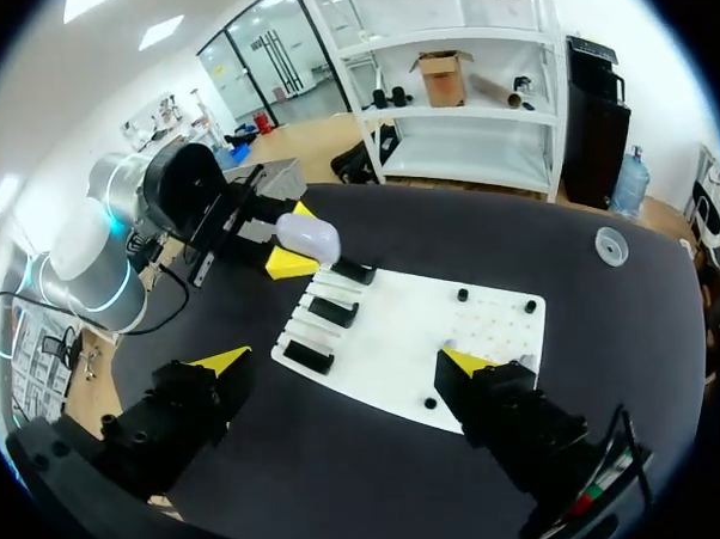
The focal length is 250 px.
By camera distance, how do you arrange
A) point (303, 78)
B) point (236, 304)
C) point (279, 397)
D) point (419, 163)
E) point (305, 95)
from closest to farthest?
point (279, 397) → point (236, 304) → point (419, 163) → point (303, 78) → point (305, 95)

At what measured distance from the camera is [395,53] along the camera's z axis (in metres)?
1.184

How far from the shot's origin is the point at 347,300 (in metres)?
0.311

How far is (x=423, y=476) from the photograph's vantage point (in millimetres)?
170

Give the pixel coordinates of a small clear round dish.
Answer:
(609, 242)

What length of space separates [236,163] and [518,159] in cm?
267.8

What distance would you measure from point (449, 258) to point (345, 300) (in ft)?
0.467

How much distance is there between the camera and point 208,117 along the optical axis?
308.8cm

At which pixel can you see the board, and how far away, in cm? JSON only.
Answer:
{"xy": [397, 332], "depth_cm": 26.6}

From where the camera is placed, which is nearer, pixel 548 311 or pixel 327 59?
pixel 548 311

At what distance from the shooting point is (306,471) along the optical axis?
19.9 centimetres

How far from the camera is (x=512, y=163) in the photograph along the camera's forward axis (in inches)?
49.27

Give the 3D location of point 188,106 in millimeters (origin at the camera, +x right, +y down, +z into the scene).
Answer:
(-2861, -2730, 2845)

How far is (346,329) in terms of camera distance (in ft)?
0.942

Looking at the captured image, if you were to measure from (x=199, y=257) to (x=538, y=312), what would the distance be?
343 millimetres

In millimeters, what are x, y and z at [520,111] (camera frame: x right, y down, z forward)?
(760, -730, 830)

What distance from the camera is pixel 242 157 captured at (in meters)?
3.257

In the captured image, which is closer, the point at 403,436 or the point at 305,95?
the point at 403,436

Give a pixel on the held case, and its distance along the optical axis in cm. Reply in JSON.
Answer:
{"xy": [309, 237], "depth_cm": 18.0}

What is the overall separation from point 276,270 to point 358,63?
3268mm
